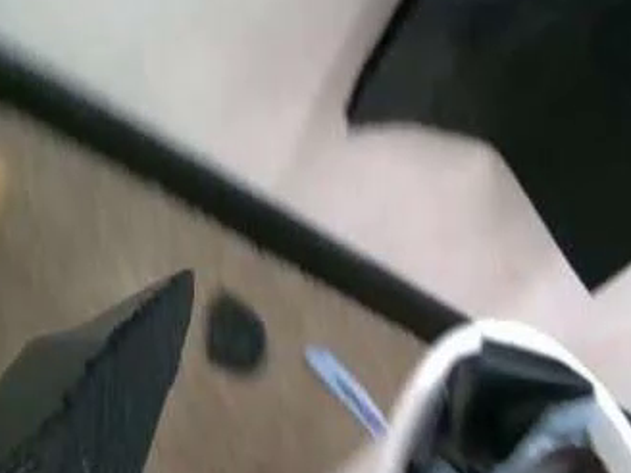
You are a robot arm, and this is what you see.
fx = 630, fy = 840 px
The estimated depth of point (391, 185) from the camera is 23.5 inches.
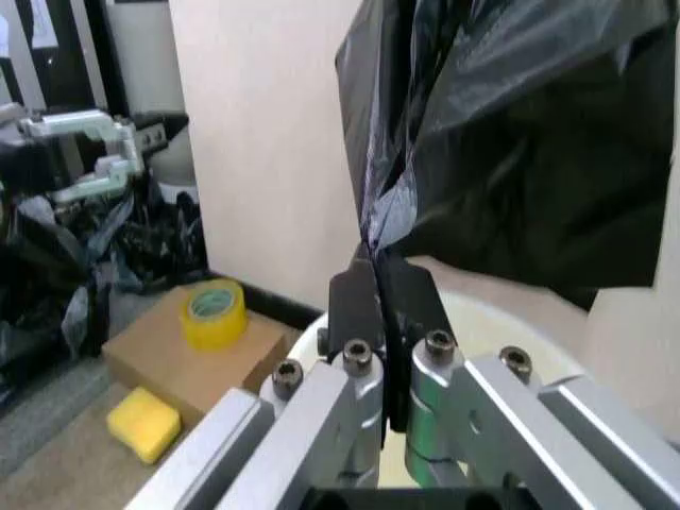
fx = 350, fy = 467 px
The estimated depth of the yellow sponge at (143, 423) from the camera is 22.2 inches.
